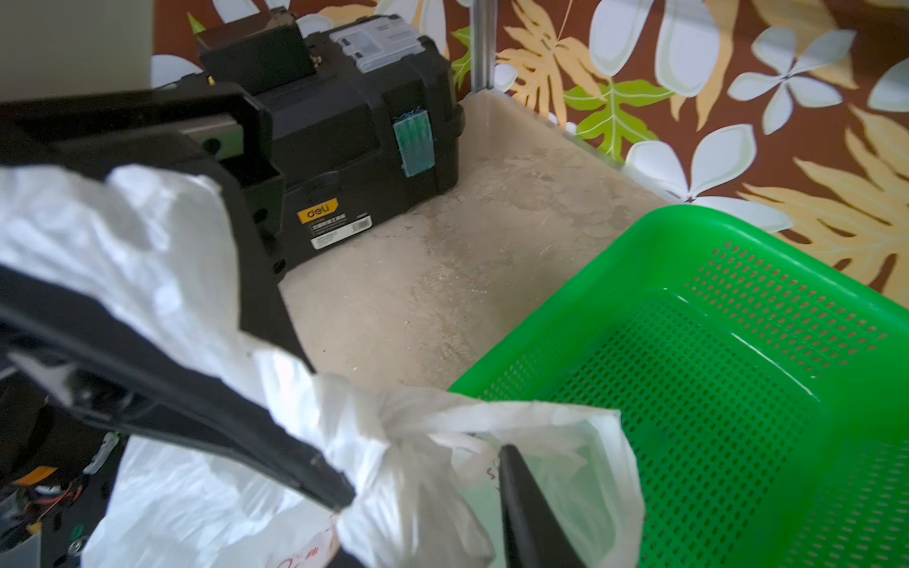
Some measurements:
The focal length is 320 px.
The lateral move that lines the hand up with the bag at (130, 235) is 2.0 in left.
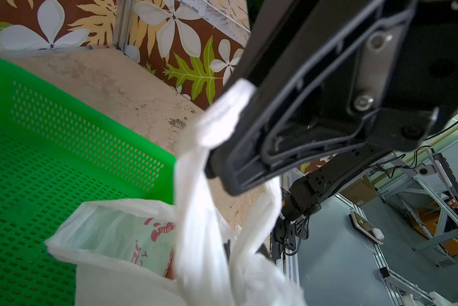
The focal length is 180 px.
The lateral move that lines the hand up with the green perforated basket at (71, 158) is 12.1 in left.
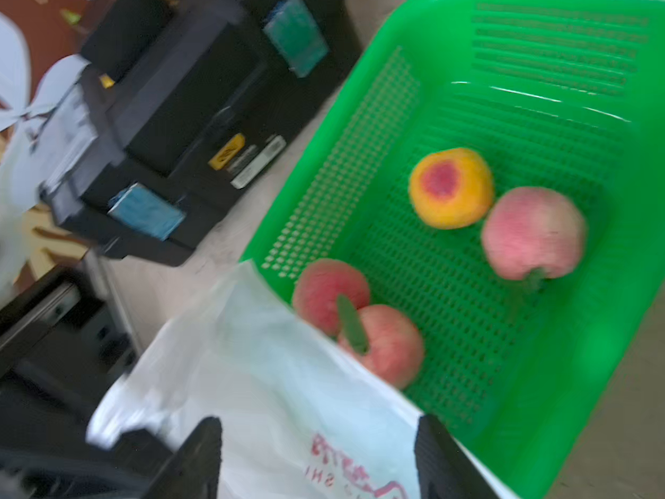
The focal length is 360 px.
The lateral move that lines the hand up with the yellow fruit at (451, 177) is 4.3 in right.
